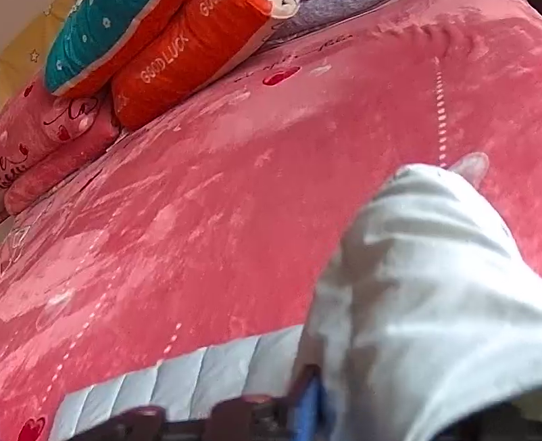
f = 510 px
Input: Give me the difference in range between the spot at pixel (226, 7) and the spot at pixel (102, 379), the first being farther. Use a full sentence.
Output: How much farther the spot at pixel (226, 7) is than the spot at pixel (102, 379) from the camera: 591 millimeters.
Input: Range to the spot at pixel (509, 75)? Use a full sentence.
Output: In camera coordinates, the spot at pixel (509, 75) has a depth of 513 millimeters.
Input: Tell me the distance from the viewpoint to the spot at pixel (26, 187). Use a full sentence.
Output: From where the picture was taken, the spot at pixel (26, 187) is about 1602 millimeters away.
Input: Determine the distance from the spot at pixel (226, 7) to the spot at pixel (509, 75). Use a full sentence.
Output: The straight-line distance between the spot at pixel (226, 7) and the spot at pixel (509, 75) is 731 millimeters.
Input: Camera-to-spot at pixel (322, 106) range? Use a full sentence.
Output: Measured from the camera, the spot at pixel (322, 106) is 716 millimeters away.
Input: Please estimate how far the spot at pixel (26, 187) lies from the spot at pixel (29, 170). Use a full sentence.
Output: The spot at pixel (26, 187) and the spot at pixel (29, 170) are 62 millimeters apart.
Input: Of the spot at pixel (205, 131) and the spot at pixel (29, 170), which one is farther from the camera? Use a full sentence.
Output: Of the spot at pixel (29, 170) and the spot at pixel (205, 131), the one farther from the camera is the spot at pixel (29, 170).
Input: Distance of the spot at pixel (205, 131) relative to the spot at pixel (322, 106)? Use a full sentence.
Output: The real-world distance between the spot at pixel (322, 106) and the spot at pixel (205, 131) is approximately 296 millimeters.
